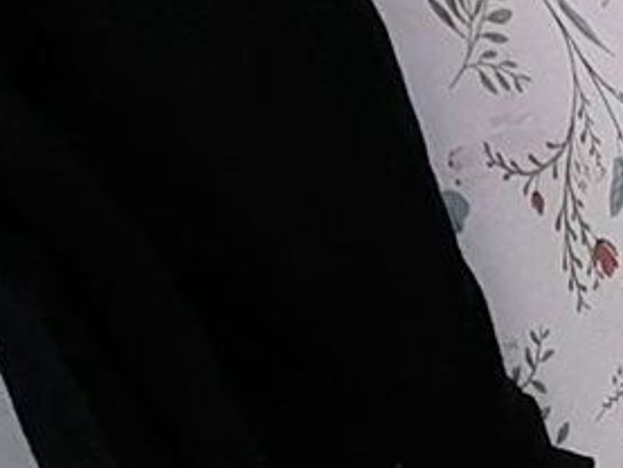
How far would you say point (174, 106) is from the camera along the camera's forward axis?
6.27 inches

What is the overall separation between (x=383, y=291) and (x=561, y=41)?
0.116m

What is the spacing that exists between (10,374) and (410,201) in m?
0.099

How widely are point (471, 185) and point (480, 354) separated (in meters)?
0.045

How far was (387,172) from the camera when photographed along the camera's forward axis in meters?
0.180

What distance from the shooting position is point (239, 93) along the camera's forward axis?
166 millimetres

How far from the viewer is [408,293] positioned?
0.175 m

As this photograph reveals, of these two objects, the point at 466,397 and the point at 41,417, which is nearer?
the point at 41,417

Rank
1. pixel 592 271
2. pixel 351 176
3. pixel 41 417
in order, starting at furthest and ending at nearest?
1. pixel 592 271
2. pixel 351 176
3. pixel 41 417

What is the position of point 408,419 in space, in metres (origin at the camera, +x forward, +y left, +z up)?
(0.168, -0.022, -0.041)

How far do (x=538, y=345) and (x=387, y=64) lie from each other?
0.084m

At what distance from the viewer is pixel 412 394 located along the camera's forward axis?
170 mm

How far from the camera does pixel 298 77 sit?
174 mm

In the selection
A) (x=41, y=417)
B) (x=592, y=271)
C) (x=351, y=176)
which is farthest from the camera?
(x=592, y=271)

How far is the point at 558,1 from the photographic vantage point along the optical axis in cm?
23.9

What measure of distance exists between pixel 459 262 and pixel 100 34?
100mm

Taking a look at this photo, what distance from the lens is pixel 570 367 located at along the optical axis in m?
0.203

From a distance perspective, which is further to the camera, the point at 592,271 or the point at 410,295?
the point at 592,271

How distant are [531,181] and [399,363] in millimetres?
74

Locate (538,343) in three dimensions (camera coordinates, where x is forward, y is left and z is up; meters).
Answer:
(0.199, -0.061, -0.029)

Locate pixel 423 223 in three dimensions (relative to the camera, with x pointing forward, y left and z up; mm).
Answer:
(182, -27, 2)

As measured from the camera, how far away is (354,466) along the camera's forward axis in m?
0.160
